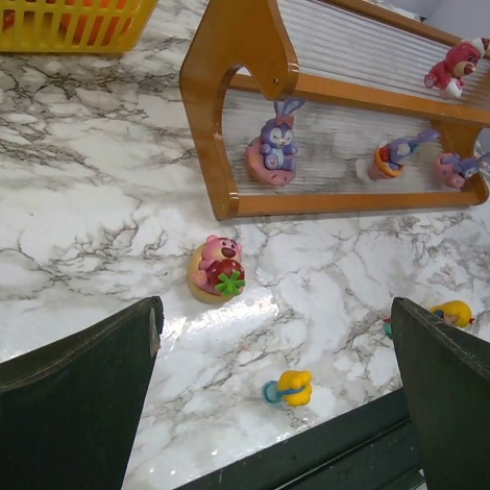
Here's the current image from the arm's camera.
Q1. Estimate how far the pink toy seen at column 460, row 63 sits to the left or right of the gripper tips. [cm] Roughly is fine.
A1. right by 18

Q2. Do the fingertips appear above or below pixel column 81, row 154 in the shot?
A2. Below

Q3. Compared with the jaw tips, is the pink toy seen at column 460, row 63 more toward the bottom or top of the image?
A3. Top

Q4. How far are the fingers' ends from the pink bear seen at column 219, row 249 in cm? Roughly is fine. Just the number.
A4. 23

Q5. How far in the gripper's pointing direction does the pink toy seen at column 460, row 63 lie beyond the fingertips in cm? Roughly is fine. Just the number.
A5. 35

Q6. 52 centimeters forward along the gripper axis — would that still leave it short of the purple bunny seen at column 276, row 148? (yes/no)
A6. No

